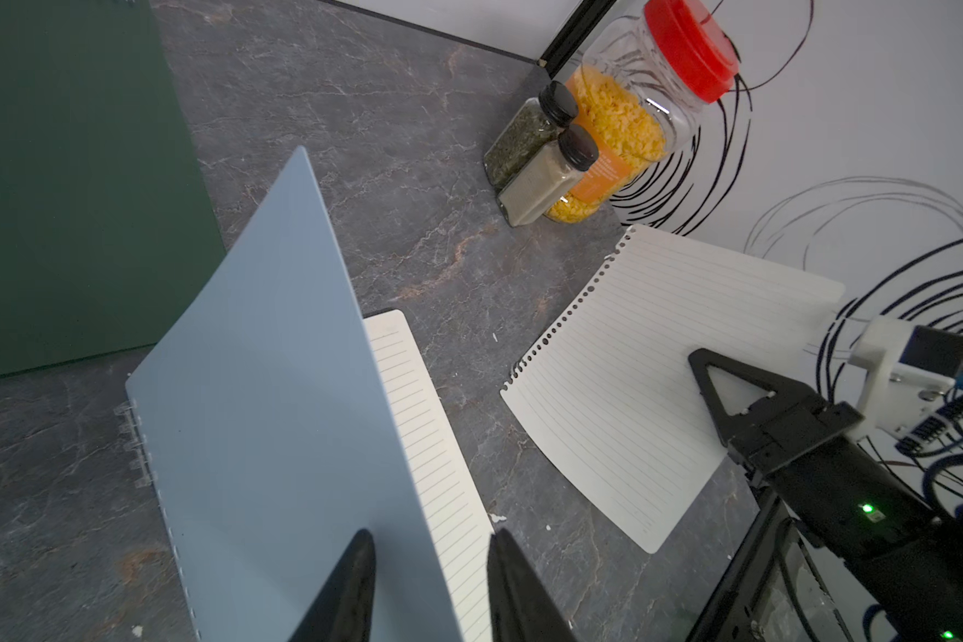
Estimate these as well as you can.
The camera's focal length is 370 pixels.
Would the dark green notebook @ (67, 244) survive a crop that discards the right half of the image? yes
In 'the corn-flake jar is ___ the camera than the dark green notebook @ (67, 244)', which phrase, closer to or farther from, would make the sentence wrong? closer to
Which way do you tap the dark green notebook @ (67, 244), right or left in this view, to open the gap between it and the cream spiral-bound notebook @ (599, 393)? left
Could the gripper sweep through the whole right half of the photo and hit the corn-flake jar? yes
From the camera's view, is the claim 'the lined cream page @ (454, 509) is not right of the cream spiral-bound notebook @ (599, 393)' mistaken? no
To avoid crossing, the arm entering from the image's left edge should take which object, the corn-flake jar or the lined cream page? the lined cream page
